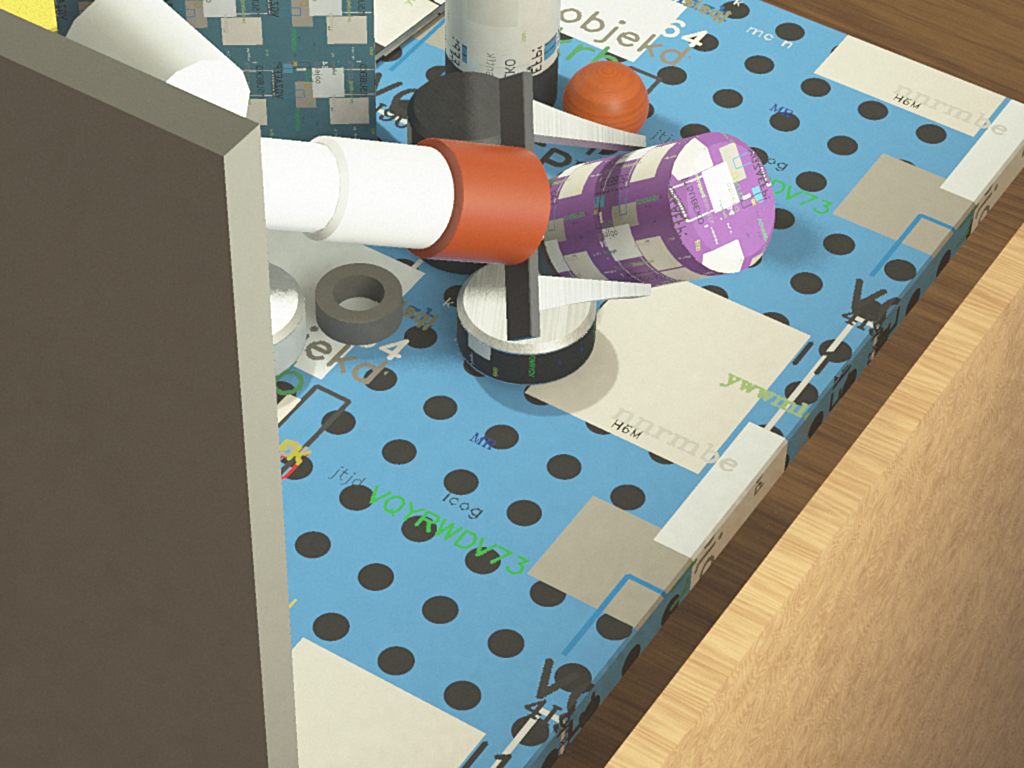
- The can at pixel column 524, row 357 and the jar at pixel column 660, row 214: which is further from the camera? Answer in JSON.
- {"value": "can"}
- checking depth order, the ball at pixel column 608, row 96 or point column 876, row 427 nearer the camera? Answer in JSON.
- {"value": "point column 876, row 427"}
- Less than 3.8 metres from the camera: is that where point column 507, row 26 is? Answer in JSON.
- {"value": true}
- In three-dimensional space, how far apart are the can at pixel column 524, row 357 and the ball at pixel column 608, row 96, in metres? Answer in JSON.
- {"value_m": 0.23}
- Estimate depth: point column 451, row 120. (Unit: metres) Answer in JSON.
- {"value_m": 1.67}
